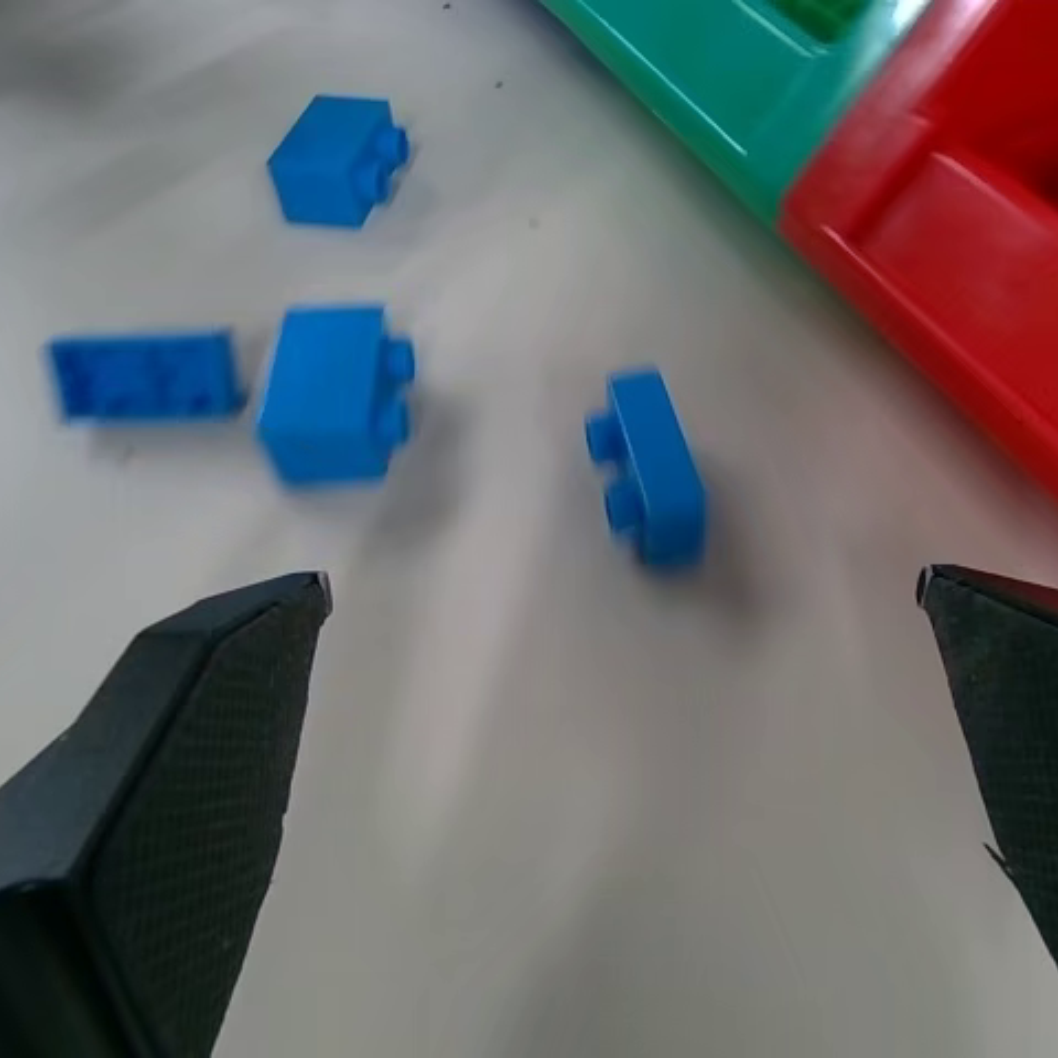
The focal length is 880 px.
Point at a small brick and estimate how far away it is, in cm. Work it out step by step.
Location: (644, 466)
Endpoints: (621, 373), (674, 571)
Apparent size = sqrt((674 - 621)^2 + (571 - 373)^2) = 205 px
Real size ≈ 3.6 cm
Distance = focal length * real size / apparent size = 880 * 3.6 / 205 = 15.5 cm
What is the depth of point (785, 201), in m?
0.156
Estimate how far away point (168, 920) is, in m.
0.063
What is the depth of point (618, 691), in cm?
13.7
